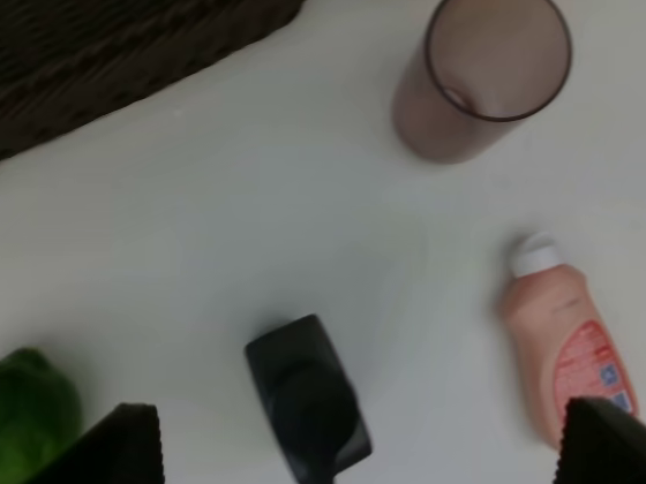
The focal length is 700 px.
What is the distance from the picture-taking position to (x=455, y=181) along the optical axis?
1.269ft

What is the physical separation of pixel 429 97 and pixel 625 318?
0.190m

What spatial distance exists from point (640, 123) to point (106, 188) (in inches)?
12.15

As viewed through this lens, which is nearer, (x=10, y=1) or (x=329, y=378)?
(x=329, y=378)

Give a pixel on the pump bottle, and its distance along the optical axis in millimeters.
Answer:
[308, 406], 232 millimeters

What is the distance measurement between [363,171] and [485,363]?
0.124 meters

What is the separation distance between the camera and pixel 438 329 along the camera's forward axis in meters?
0.378

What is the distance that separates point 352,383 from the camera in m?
0.369

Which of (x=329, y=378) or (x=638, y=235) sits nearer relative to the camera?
(x=329, y=378)

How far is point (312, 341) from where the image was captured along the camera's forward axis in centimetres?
25.0

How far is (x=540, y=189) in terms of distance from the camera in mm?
399

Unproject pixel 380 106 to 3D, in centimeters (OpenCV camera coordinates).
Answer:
(3.1, -7.4, 38.5)

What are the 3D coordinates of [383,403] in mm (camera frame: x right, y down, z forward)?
(32, 86, 370)

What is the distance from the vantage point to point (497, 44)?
338 mm

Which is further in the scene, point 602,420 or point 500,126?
point 500,126

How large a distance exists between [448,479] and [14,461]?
0.212m

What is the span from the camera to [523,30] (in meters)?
0.318

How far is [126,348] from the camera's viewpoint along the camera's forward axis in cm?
35.8
